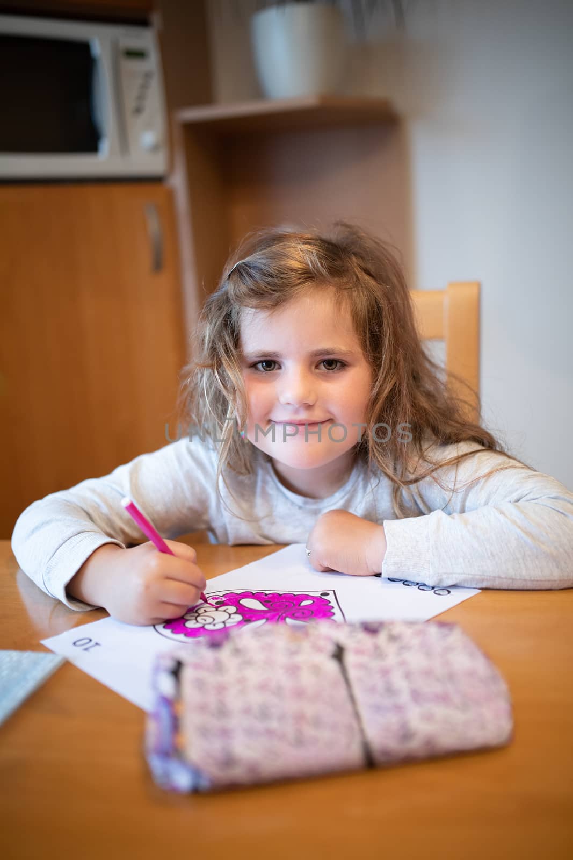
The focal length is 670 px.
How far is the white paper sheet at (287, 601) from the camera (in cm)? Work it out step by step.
Edges: (45, 645), (476, 590)
Physical size ≈ 37.6 cm
Size in pixels = √((476 - 45)² + (645 - 590)²) = 434 px
Depth = focal length · physical size / size in pixels = 670 · 37.6 / 434 = 58.0 cm
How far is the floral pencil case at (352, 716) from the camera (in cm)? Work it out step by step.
Edges: (146, 725), (504, 679)
Physical size ≈ 20.6 cm
Size in pixels = √((504 - 146)² + (725 - 679)²) = 361 px
Depth = focal length · physical size / size in pixels = 670 · 20.6 / 361 = 38.2 cm
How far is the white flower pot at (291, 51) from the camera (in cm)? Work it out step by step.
Edges: (297, 3), (297, 99)
Physical size ≈ 22.4 cm
Size in pixels = 99 - 3 = 96 px
Depth = focal length · physical size / size in pixels = 670 · 22.4 / 96 = 156.3 cm
